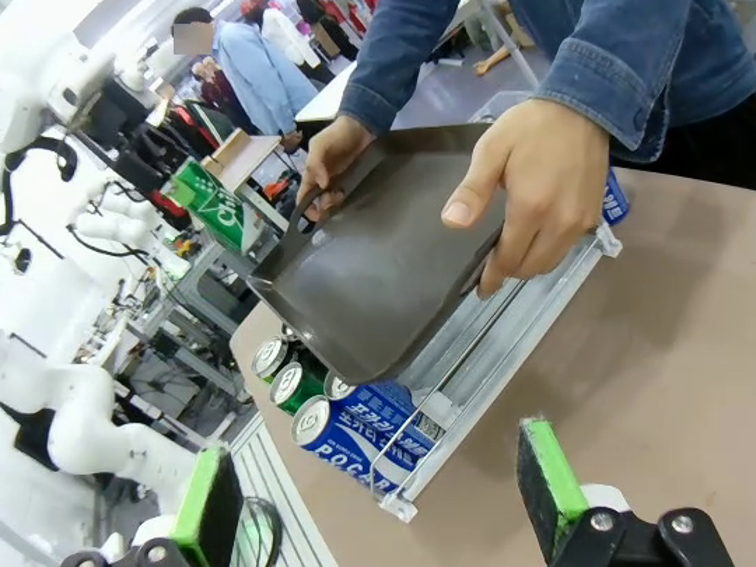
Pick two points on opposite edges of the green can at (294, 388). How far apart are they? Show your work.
Real size ≈ 4.7 cm
Endpoints: (277, 406), (309, 374)
Size in pixels = √((309 - 277)² + (406 - 374)²) = 45 px
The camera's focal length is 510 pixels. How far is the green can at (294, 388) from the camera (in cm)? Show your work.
Depth = focal length · real size / size in pixels = 510 · 4.7 / 45 = 53.3 cm
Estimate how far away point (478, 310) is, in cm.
61.5
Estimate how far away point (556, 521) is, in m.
0.100
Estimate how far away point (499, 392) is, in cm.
52.2
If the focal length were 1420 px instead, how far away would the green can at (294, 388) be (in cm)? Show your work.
Depth = focal length · real size / size in pixels = 1420 · 4.7 / 45 = 148.3 cm
